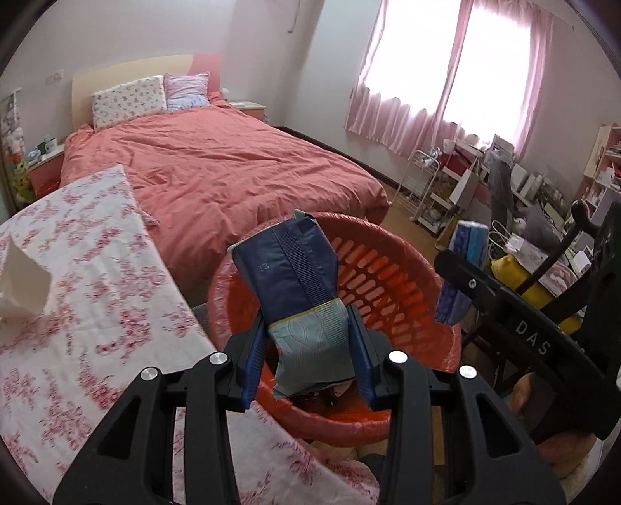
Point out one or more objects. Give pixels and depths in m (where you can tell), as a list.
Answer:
- crumpled tissue [23,284]
- table [97,311]
- dark blue packet [287,272]: 0.116 m

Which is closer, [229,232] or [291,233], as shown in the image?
[291,233]

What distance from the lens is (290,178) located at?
906 mm

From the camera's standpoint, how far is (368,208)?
1141 mm

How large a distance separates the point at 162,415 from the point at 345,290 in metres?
0.371

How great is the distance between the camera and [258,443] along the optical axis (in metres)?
0.117

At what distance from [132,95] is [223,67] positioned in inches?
41.99

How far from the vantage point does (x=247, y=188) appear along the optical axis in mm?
793

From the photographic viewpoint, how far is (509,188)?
793 millimetres

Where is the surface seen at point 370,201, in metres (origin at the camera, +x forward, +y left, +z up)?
(1.110, -0.293, 0.251)

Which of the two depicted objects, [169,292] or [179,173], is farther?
[179,173]

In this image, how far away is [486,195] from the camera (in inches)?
52.05

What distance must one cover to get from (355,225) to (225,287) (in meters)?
0.201

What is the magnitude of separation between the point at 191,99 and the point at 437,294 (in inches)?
90.99

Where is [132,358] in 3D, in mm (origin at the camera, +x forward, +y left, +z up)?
(131, 133, -79)

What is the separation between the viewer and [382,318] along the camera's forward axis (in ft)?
1.206

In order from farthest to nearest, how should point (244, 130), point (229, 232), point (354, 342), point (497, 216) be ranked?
point (244, 130) → point (497, 216) → point (229, 232) → point (354, 342)

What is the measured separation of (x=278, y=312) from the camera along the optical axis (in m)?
0.109
